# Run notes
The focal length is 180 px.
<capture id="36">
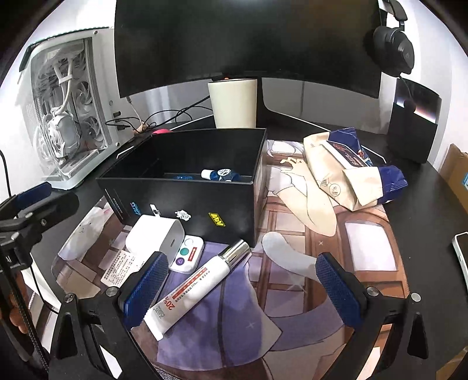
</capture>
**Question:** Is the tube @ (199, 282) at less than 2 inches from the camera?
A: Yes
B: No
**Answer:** B

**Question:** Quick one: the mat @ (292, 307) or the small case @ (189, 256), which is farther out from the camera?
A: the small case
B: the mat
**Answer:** A

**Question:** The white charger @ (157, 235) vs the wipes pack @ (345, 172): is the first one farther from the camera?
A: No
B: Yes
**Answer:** A

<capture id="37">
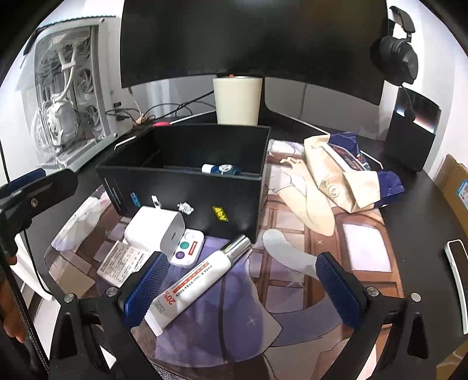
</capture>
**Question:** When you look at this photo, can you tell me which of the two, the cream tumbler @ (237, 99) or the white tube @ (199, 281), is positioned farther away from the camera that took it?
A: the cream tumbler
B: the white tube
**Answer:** A

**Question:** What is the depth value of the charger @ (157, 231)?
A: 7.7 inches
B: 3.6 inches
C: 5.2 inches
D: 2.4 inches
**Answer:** C

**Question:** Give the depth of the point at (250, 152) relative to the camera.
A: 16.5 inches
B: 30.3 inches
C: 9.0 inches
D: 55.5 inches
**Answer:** C

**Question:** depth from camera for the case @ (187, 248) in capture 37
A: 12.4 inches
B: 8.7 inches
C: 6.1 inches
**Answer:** C

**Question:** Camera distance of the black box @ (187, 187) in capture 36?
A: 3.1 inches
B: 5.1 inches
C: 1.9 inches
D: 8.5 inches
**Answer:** B

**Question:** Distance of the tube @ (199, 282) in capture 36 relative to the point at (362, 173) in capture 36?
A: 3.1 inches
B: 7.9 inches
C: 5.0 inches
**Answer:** B

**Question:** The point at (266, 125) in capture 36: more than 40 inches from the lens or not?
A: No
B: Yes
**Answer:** A

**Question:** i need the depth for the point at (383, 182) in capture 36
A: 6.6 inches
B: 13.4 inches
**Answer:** A

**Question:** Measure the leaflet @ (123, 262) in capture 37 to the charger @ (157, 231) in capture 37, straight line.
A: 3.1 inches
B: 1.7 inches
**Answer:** B

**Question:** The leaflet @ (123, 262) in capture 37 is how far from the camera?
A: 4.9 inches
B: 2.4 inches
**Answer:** A

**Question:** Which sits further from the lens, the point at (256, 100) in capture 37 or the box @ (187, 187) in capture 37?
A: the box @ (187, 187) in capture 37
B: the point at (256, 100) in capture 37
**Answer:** B

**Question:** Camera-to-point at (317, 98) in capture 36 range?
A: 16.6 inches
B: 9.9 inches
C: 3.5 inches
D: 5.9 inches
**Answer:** A

